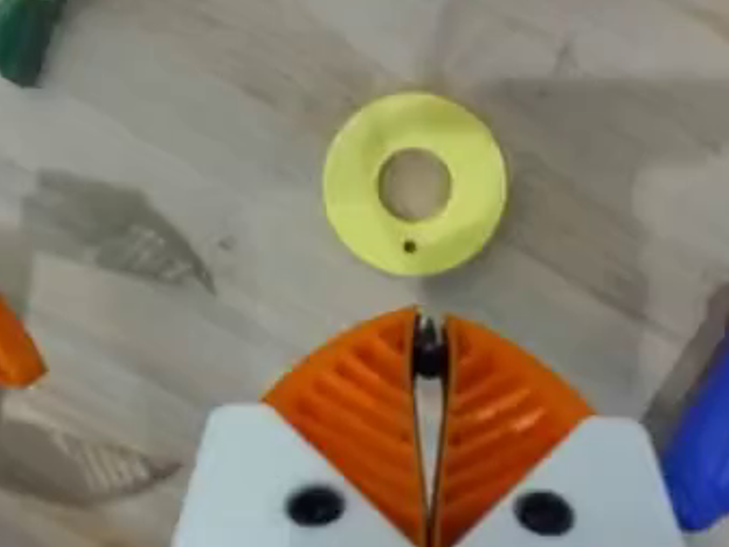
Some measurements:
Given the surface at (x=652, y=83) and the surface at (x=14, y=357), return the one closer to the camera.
The surface at (x=14, y=357)
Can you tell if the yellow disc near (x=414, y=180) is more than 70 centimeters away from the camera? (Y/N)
N
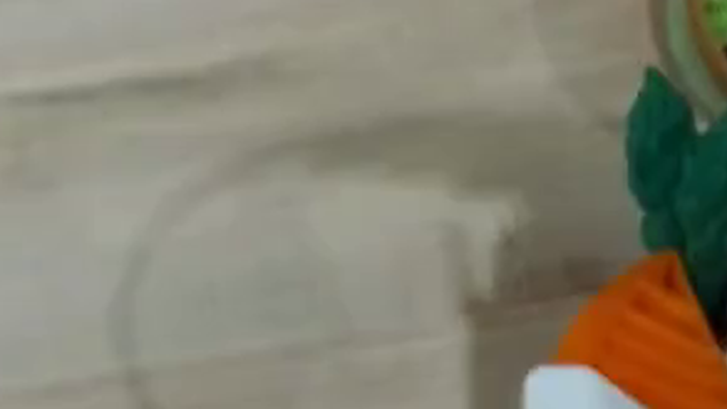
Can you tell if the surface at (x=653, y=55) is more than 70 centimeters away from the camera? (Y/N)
N
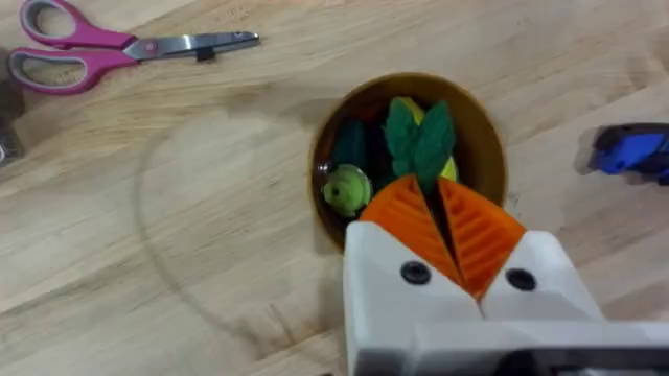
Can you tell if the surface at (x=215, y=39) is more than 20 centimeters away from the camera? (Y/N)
Y
